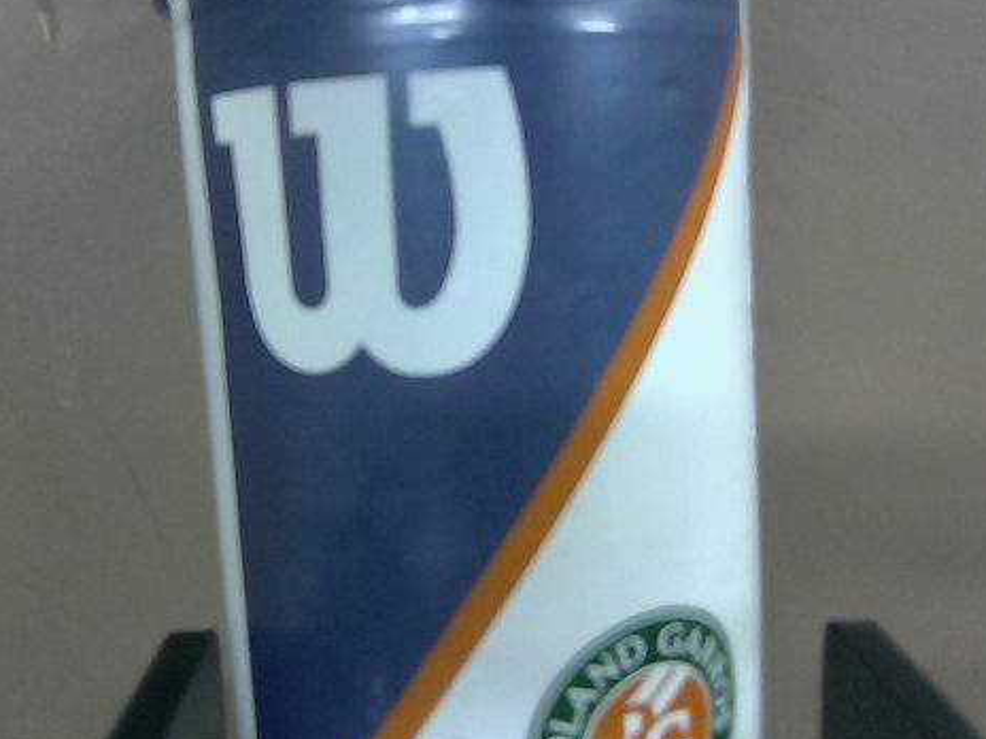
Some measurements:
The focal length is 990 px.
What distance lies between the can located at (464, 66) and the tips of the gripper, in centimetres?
Estimated at 10.2 centimetres.
